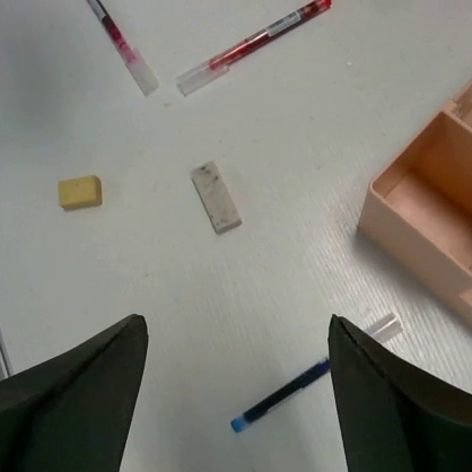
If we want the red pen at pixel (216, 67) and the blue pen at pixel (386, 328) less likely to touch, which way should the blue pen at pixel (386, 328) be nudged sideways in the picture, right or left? right
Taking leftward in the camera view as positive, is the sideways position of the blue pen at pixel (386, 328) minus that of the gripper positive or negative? negative
